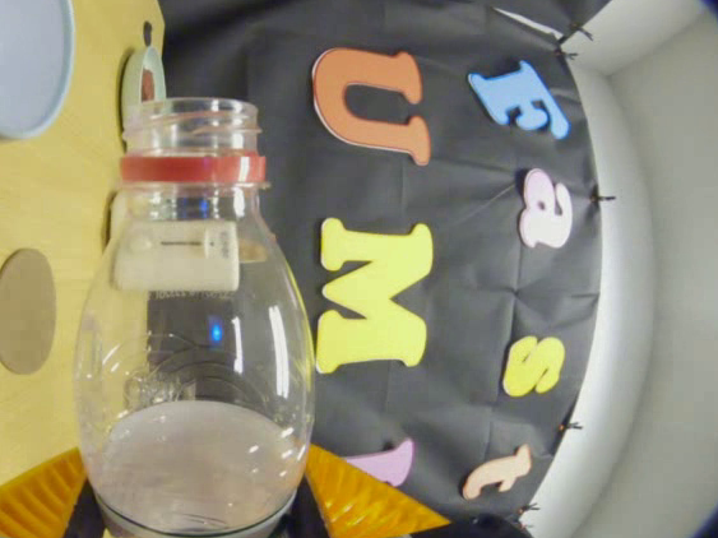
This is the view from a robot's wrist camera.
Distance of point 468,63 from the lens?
Estimated at 109.2 cm.

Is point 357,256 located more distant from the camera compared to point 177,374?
Yes

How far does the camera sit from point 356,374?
Point 356,374 sits about 91.8 cm away.

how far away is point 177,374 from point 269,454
3.3 cm or so.

